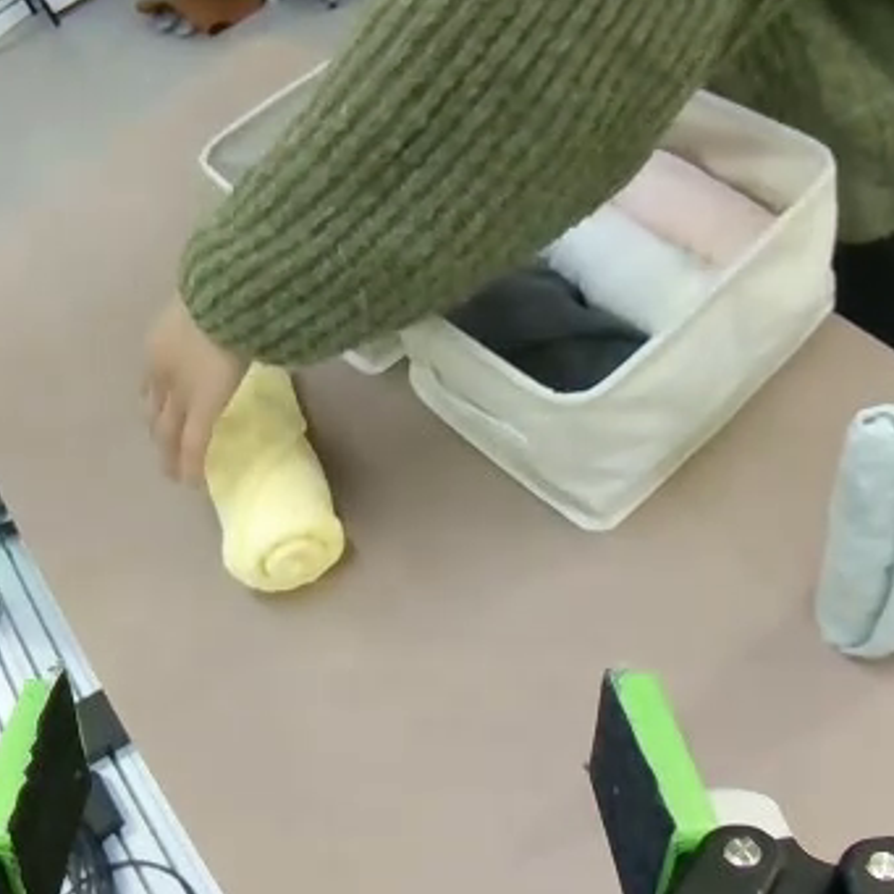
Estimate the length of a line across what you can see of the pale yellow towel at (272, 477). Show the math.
True size ≈ 7.8 cm
Endpoints: (213, 497), (318, 462)
Size in the image = sqrt((318 - 213)^2 + (497 - 462)^2) = 111 px
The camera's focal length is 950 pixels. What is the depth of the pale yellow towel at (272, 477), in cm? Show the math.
Distance = focal length * true size / size in the image = 950 * 7.8 / 111 = 66.8 cm
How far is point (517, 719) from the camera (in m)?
0.566
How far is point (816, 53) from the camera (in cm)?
58.0
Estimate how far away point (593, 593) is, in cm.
59.6
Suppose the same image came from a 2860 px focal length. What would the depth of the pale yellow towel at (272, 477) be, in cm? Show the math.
Distance = focal length * true size / size in the image = 2860 * 7.8 / 111 = 201.0 cm
